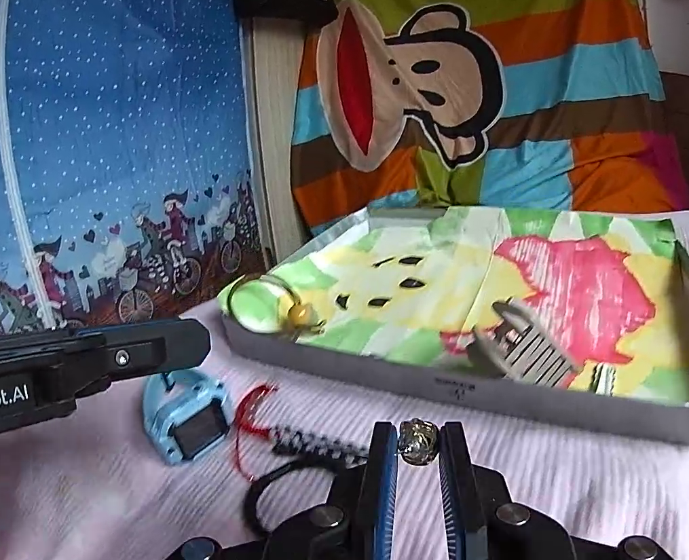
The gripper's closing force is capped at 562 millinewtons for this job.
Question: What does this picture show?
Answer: It shows a robot gripper holding a small shiny object over a bed-like surface with small accessories and a painted shallow box on it.

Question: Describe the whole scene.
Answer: A black gripper holds a small, shiny metallic object above a pale pink striped cloth, where a light blue watch, a red cord and a black loop are lying. Behind them is a shallow grey box with a painted lining, holding a grey claw-style hair clip and a ring-shaped band with a gold bead. A colourful striped cloth with a sideways cartoon monkey face hangs at the back, next to a blue fabric printed with people on bicycles.

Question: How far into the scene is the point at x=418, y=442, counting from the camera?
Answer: 11.4 cm

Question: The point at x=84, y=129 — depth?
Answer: 75.8 cm

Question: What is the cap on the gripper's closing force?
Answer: The closing force is capped at 562 millinewtons.

